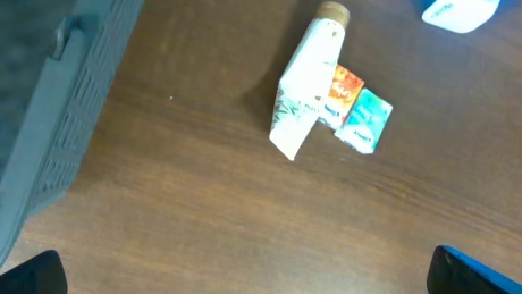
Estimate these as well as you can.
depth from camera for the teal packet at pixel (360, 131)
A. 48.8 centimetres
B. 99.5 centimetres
A
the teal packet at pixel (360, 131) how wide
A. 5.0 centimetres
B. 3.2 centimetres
A
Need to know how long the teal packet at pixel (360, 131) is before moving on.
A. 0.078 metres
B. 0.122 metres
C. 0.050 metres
A
